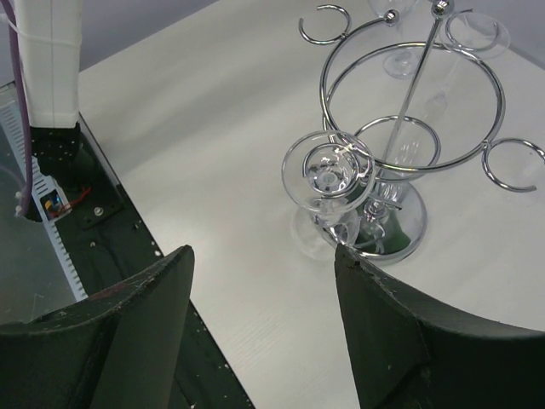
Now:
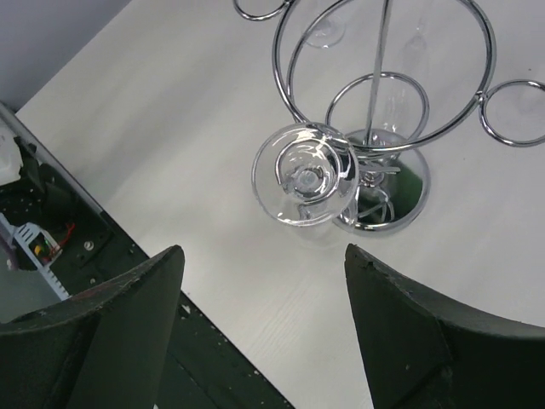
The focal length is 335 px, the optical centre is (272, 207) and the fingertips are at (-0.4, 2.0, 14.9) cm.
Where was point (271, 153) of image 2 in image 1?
[303, 149]
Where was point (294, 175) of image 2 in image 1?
[317, 172]
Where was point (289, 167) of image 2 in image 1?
[316, 164]
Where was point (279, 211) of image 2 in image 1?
[299, 200]
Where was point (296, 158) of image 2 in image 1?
[323, 158]
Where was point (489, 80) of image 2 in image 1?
[495, 133]
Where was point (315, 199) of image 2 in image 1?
[332, 195]
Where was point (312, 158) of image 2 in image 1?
[336, 161]
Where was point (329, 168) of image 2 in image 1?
[349, 171]
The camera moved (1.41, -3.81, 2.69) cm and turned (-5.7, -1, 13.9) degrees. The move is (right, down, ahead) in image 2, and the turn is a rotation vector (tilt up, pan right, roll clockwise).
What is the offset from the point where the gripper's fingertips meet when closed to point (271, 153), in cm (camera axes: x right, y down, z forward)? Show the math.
Same point in image 1: (303, 149)
Lens distortion: small
With the camera's turn undone = (303, 149) rotated by (5.7, 1, -13.9) degrees = (290, 107)
Shift in y = 107 - 153 = -46 px
Pixels from centre = 107 - 207 = -100 px
Depth = (focal length * move down - pixels from centre * move ahead) / shift = (335 * (-3.81) - (-100) * 2.69) / (-46) = (-1276.35 - (-269)) / (-46) = -1007.35 / (-46) = 21.9 cm
Right of the camera = (x - centre x) * depth / focal length = (271 - 272) * 21.9 / 335 = -0.1 cm
Down from the camera = (y - centre y) * depth / focal length = (153 - 207) * 21.9 / 335 = -3.5 cm
From the fingertips = (right, down, depth) - fingertips = (-0.1, -3.5, 21.9) - (-0.4, 2.0, 14.9) = (0.3, -5.5, 7.0) cm
Would the fingertips close on that exact spot? no
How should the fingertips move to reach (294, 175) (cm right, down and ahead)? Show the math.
Same point in image 1: (317, 172)
Lens distortion: small
With the camera's turn undone = (317, 172) rotated by (5.7, 1, -13.9) degrees = (310, 127)
Shift in y = 127 - 175 = -48 px
Pixels from centre = 127 - 207 = -80 px
Depth = (focal length * move down - pixels from centre * move ahead) / shift = (335 * (-3.81) - (-80) * 2.69) / (-48) = (-1276.35 - (-215.2)) / (-48) = -1061.15 / (-48) = 22.1 cm
Right of the camera = (x - centre x) * depth / focal length = (294 - 272) * 22.1 / 335 = 1.5 cm
Down from the camera = (y - centre y) * depth / focal length = (175 - 207) * 22.1 / 335 = -2.1 cm
From the fingertips = (right, down, depth) - fingertips = (1.5, -2.1, 22.1) - (-0.4, 2.0, 14.9) = (1.9, -4.1, 7.2) cm
Would the fingertips close on that exact spot? no
